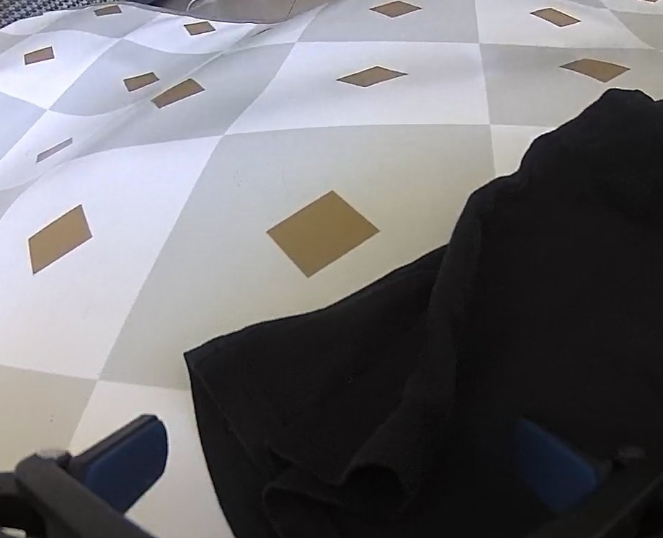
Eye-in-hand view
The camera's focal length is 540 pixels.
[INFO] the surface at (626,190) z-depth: 20 cm
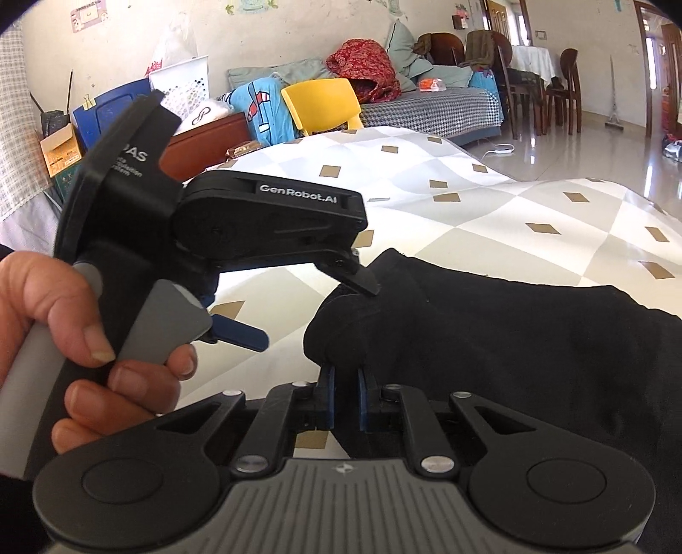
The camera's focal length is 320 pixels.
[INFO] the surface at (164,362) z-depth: 13 cm
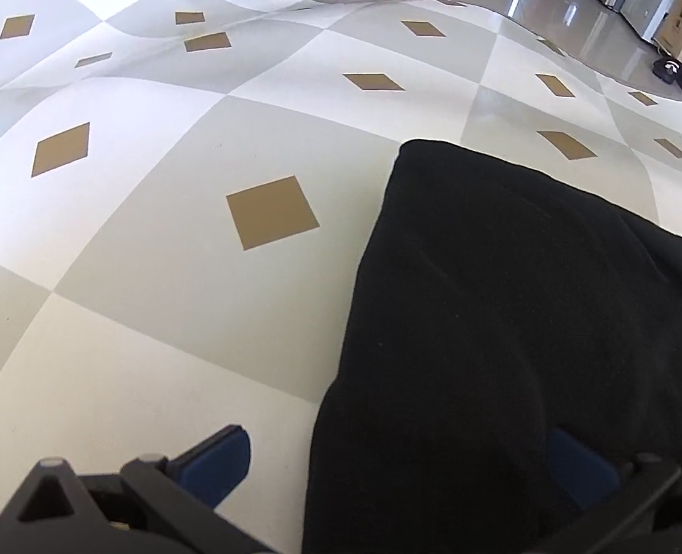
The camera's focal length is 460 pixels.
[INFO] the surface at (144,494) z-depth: 8 cm
